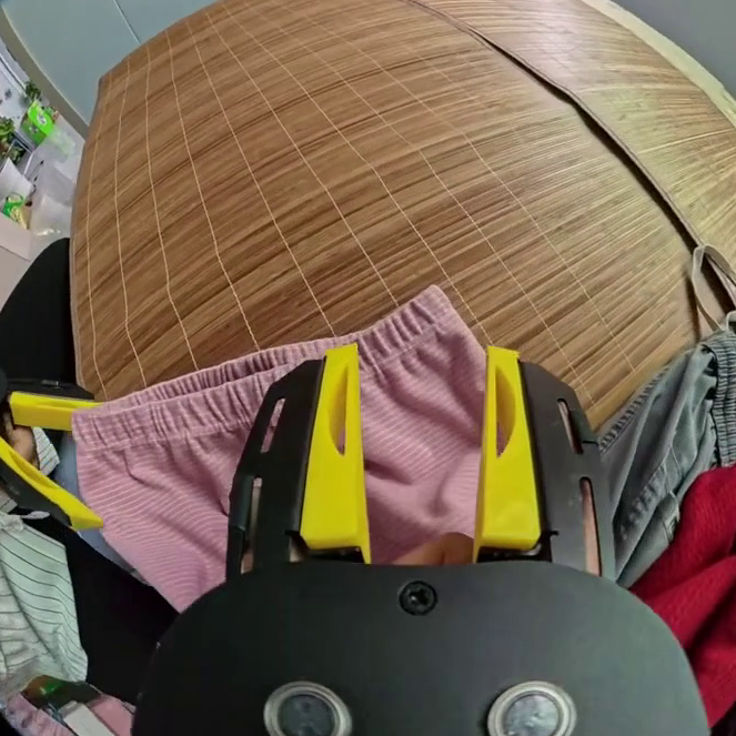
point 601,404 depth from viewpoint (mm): 289
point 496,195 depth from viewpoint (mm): 332
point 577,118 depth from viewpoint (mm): 345
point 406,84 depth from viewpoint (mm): 373
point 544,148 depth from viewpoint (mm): 339
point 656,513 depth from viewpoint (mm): 178
